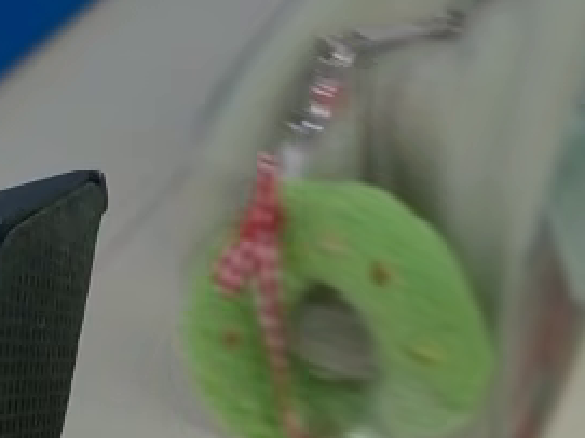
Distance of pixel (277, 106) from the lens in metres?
Roughly 0.178 m.

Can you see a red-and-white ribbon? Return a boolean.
True

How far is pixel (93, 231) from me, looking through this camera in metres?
Roughly 0.100 m.

